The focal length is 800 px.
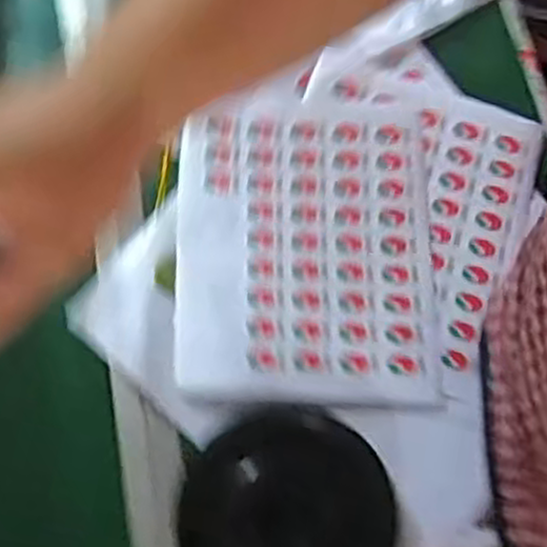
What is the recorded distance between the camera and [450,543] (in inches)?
22.21

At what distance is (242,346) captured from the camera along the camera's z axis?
57.6 cm

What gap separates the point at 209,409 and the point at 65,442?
0.379ft

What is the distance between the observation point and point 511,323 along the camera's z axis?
441 millimetres

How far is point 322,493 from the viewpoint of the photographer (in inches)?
22.05

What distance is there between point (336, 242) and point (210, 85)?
0.313 m

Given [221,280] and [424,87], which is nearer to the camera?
[221,280]

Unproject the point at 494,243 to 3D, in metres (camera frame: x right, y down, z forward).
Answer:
(0.162, -0.024, 0.625)

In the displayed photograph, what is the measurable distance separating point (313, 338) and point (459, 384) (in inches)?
4.15

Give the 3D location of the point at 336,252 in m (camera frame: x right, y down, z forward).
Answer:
(0.045, -0.016, 0.609)

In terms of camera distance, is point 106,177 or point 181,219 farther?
point 181,219

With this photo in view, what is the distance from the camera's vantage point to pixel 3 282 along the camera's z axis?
0.276m

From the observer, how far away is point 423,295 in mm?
607

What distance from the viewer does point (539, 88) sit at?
0.668m

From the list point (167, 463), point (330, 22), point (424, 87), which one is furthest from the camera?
point (424, 87)

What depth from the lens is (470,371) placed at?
1.959 feet

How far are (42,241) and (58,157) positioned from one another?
30 millimetres

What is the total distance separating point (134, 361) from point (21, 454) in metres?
0.109

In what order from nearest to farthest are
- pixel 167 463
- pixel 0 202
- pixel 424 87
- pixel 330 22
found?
pixel 0 202
pixel 330 22
pixel 167 463
pixel 424 87

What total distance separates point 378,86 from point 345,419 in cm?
26.2

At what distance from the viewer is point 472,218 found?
62.9cm

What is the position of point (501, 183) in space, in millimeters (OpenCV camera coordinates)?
(172, -70, 641)

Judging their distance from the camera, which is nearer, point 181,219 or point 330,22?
point 330,22
